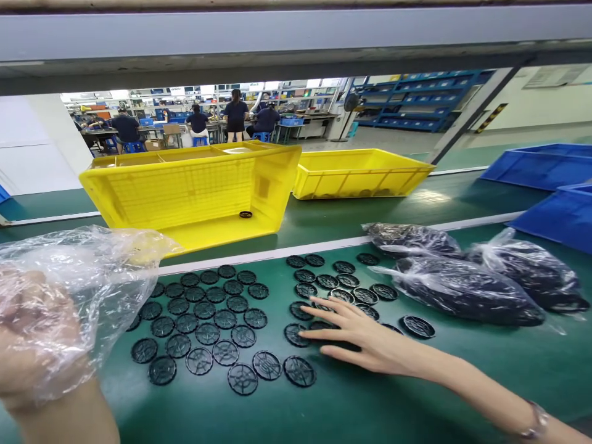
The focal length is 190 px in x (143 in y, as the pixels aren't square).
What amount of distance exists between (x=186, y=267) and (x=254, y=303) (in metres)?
0.192

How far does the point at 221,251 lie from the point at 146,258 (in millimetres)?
371

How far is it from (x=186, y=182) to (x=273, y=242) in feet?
1.227

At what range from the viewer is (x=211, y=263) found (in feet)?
1.558

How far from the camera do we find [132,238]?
0.832 feet

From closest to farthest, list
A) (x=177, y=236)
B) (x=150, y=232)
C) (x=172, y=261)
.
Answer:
(x=150, y=232) → (x=172, y=261) → (x=177, y=236)

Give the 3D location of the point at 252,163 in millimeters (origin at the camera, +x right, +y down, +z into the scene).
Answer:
(-123, -238, 604)

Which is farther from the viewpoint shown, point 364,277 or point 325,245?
point 325,245

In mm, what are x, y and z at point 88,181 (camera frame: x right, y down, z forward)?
(-345, -99, 231)

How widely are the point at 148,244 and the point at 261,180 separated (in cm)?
43.3

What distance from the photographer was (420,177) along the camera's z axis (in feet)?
3.463

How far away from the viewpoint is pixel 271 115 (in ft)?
12.996

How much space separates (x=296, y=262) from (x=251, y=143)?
0.442 m

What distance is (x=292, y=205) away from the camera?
0.893 meters

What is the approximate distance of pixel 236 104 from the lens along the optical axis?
3.313 meters

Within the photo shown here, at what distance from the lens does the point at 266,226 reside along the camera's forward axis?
2.207 ft

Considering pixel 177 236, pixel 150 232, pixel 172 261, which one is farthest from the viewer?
pixel 177 236

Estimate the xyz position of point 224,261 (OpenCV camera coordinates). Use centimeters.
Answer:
(-17.5, 14.0, 49.6)

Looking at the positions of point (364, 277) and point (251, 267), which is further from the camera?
point (364, 277)

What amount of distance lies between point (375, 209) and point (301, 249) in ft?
1.775

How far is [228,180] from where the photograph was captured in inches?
23.27

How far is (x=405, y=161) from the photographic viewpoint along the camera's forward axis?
3.807ft

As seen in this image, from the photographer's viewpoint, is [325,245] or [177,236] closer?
[177,236]
